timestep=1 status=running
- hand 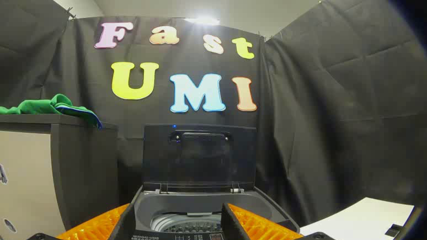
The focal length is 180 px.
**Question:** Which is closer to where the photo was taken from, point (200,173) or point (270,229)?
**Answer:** That's point (270,229).

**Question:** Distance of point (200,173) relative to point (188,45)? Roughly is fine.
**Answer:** roughly 44 inches

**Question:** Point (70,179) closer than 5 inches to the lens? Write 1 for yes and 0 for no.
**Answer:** 0

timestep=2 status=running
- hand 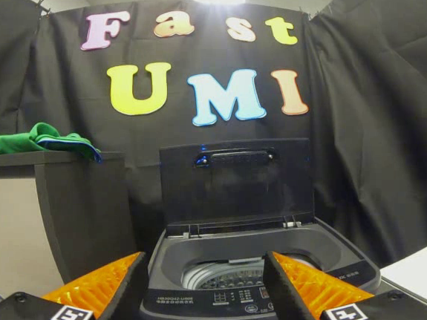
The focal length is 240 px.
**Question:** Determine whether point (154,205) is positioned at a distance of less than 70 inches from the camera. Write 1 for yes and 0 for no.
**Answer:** 1

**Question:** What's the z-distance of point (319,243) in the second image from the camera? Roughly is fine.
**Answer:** That's 18 inches.

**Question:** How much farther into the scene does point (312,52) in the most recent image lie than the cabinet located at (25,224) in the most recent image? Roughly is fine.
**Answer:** It's 40 inches farther away.

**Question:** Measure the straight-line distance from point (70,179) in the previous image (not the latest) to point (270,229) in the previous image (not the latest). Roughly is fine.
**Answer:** It's about 12 inches.

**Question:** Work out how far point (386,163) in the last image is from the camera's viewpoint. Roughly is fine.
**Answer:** Approximately 35 inches.

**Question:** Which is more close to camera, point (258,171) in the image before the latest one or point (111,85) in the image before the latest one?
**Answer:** Point (111,85) in the image before the latest one, it seems.

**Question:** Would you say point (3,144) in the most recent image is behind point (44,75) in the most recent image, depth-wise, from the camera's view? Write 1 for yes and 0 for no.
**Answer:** 0

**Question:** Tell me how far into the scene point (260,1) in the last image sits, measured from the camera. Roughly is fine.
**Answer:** Approximately 91 inches.

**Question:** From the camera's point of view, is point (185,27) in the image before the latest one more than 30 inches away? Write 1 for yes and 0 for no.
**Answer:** 1

